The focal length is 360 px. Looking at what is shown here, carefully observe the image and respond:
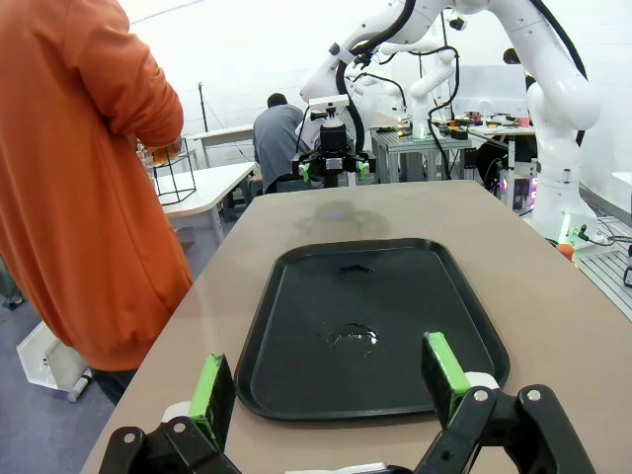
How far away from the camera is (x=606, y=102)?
236.0 centimetres

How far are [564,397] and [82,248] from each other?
0.579m

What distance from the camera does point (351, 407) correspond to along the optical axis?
0.998ft

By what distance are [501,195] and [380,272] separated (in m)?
2.447

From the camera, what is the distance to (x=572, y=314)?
1.227 feet

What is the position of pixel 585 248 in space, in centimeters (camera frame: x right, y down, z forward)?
(61.7, -1.9, 68.8)

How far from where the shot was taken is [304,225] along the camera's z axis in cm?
71.6

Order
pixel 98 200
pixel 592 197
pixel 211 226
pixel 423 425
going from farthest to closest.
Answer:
1. pixel 592 197
2. pixel 211 226
3. pixel 98 200
4. pixel 423 425

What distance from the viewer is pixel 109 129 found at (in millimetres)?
406

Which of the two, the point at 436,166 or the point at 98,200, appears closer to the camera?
the point at 98,200

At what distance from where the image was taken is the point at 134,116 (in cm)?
39.1

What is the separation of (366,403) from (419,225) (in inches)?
16.74

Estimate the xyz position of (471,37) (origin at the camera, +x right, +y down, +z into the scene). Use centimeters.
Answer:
(164.2, -245.6, 322.6)

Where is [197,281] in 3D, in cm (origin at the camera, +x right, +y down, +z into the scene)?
(-20.2, 4.1, 54.2)

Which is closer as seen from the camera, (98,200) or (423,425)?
(423,425)

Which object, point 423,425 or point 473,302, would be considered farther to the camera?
point 473,302

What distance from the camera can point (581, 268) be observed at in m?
0.643

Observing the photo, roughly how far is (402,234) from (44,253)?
1.880ft

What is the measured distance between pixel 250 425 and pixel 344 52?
2.356 ft

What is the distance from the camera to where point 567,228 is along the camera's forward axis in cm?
69.3

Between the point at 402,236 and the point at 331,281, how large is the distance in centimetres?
18.8

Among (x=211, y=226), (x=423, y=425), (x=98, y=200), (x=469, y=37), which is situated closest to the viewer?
(x=423, y=425)

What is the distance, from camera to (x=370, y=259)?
1.830ft
